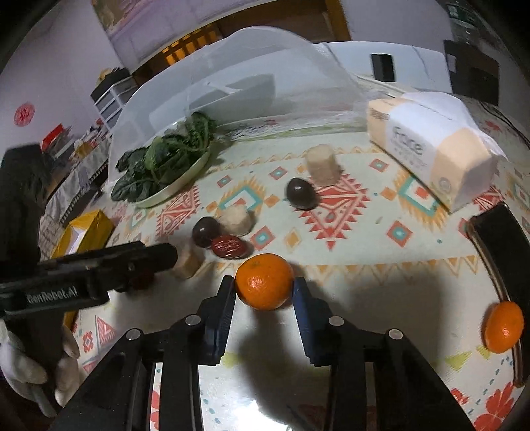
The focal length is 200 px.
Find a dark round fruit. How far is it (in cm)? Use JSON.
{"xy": [300, 193], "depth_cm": 16.4}
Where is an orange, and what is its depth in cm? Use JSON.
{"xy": [264, 280], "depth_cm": 11.2}
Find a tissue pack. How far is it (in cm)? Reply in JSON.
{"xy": [420, 133], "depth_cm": 11.8}
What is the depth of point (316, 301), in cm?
9.3
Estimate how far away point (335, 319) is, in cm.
7.7
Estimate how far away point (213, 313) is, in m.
0.084
